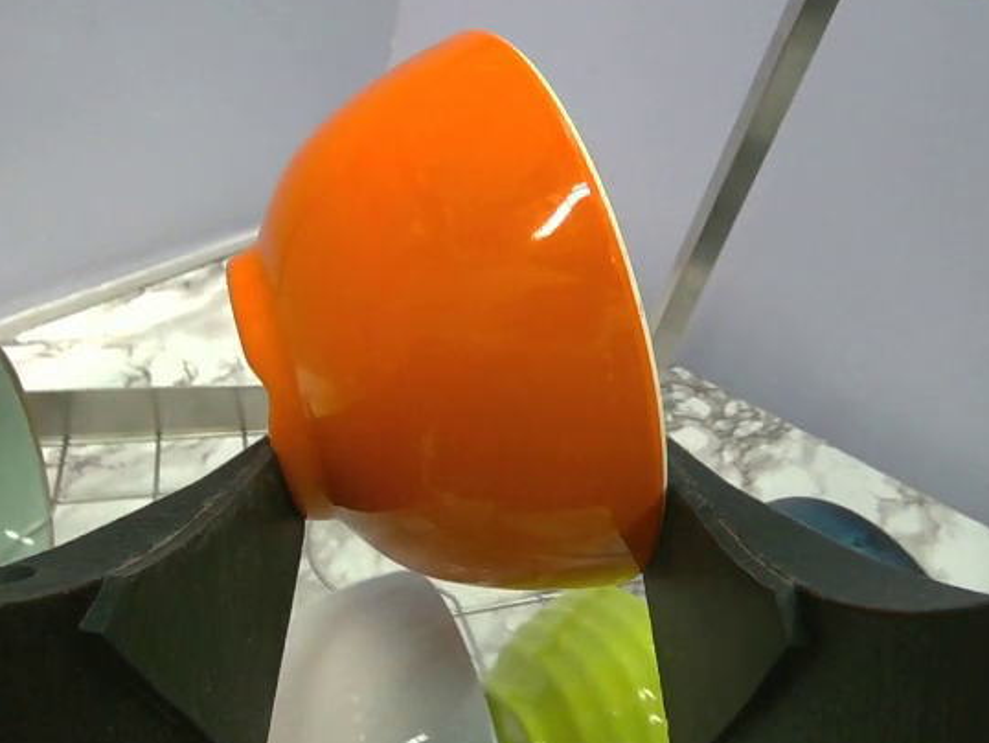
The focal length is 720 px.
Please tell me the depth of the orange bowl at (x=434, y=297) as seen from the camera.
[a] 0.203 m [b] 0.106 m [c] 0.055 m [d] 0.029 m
b
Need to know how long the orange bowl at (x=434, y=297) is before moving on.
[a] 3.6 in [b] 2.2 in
a
